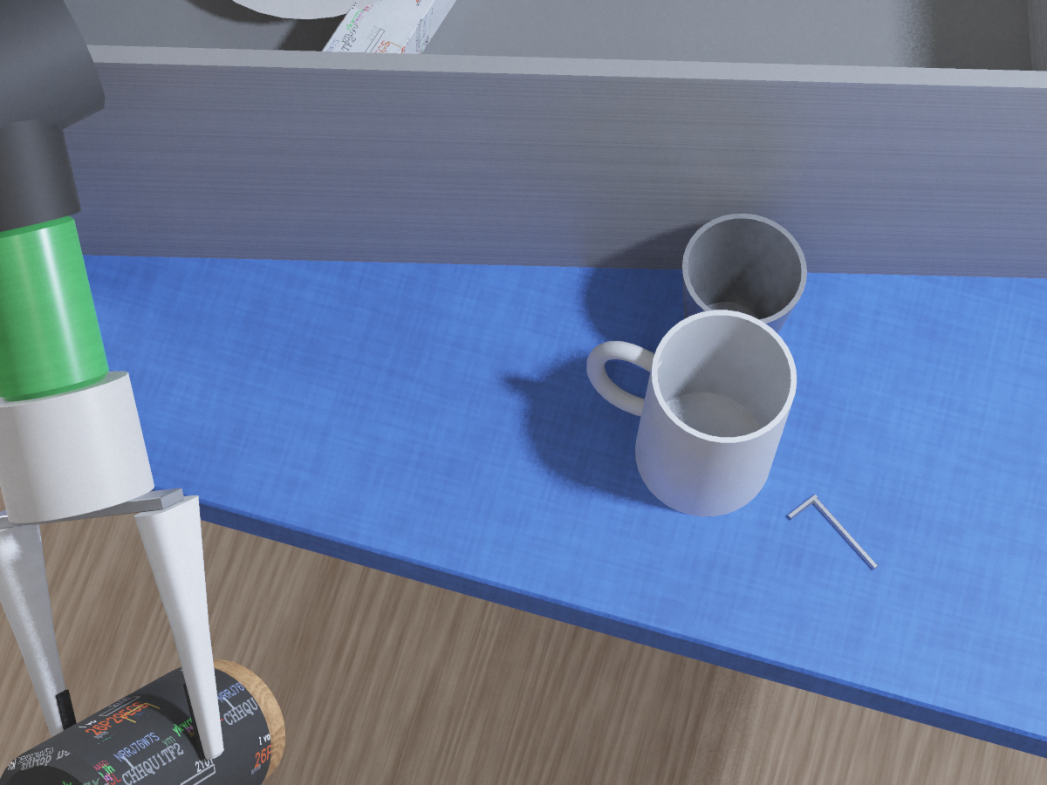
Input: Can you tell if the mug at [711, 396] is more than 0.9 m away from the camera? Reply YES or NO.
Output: YES
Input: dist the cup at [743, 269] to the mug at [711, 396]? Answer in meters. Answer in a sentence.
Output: The distance from the cup at [743, 269] to the mug at [711, 396] is 0.07 m.
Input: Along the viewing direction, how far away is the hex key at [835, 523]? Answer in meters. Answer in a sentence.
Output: The hex key at [835, 523] sits 1.64 m from the camera.
